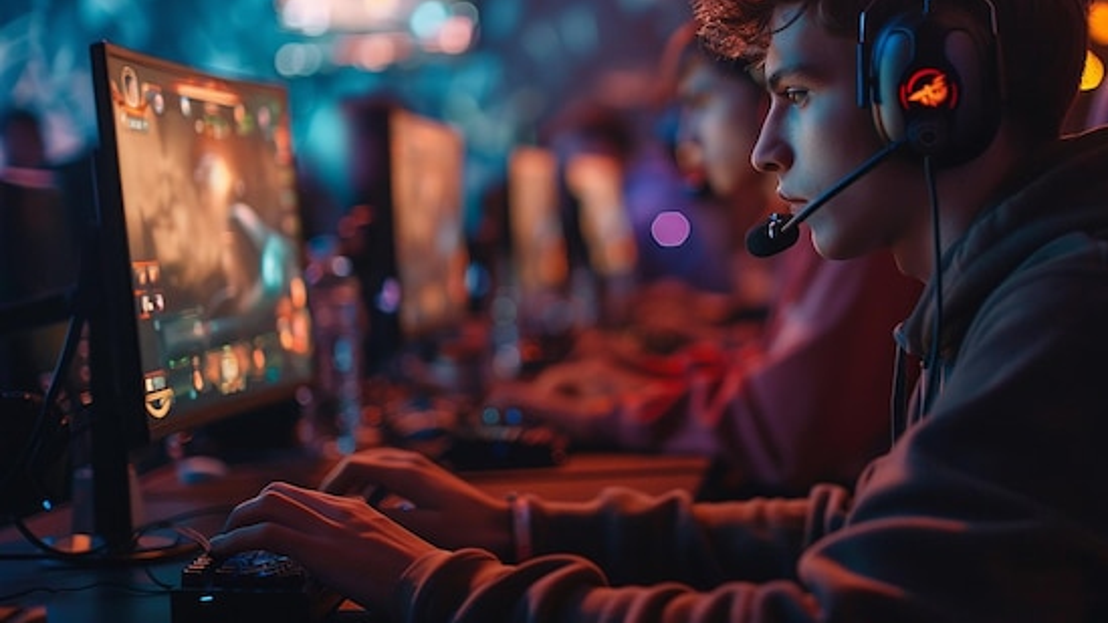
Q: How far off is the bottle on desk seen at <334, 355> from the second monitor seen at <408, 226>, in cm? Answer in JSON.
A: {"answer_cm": 18.5}
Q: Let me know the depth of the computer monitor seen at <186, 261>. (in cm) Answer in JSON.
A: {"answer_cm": 161.2}
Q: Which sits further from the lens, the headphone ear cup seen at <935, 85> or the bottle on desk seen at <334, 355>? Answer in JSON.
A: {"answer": "bottle on desk"}
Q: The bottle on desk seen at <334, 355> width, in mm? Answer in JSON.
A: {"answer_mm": 55}
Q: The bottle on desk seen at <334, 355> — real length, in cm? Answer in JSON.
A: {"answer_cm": 24.2}
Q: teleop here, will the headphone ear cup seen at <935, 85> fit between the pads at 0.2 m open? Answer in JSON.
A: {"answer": true}
